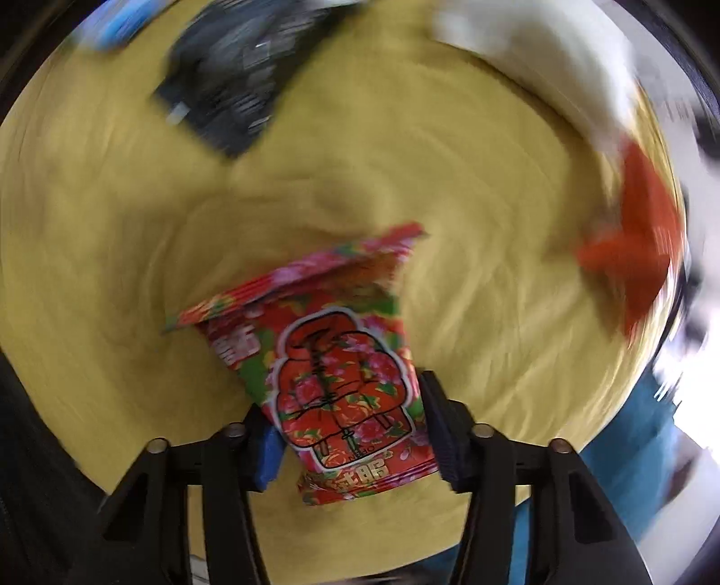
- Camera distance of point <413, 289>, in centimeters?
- It's roughly 9.3 cm from the lens.
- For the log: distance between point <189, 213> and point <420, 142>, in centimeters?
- 8.3 cm or so.
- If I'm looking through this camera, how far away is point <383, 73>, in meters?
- Its depth is about 0.072 m.
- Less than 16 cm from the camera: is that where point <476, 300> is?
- Yes
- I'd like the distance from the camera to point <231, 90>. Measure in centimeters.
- 6.9 cm, roughly.
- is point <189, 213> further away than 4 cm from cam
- Yes
